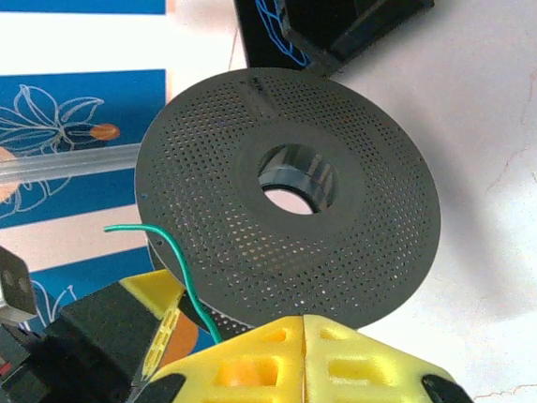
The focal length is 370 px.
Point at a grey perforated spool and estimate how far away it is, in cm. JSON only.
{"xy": [347, 262], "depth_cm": 21.4}
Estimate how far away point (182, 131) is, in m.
0.227
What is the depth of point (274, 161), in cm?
24.7
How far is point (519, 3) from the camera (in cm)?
22.4
